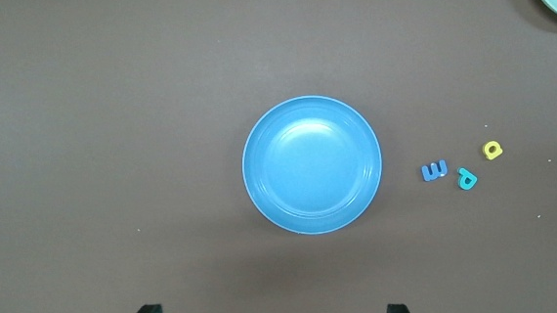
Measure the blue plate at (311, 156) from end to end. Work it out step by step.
Real size ≈ 19.7 cm
Endpoints: (242, 164), (381, 164)
Apparent size = 381 - 242 = 139 px
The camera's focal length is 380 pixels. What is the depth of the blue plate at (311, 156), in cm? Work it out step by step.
Distance = focal length × real size / apparent size = 380 × 19.7 / 139 = 53.9 cm
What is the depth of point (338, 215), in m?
0.553
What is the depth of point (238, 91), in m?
0.550
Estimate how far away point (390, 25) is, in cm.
54.5
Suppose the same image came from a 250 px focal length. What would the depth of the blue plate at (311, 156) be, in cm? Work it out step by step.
Distance = focal length × real size / apparent size = 250 × 19.7 / 139 = 35.4 cm
